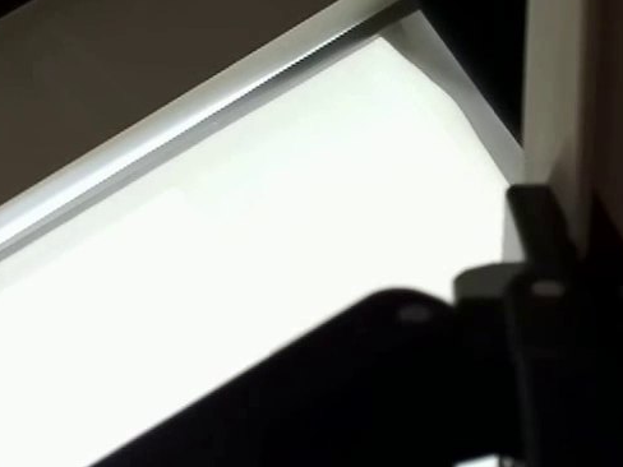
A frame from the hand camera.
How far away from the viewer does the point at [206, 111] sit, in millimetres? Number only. 1365
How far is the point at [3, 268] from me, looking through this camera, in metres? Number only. 1.35
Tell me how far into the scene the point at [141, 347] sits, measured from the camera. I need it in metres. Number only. 1.32
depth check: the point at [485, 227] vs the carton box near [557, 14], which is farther point at [485, 227]
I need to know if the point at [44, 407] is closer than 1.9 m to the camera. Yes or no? yes
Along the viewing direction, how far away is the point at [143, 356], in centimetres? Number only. 132
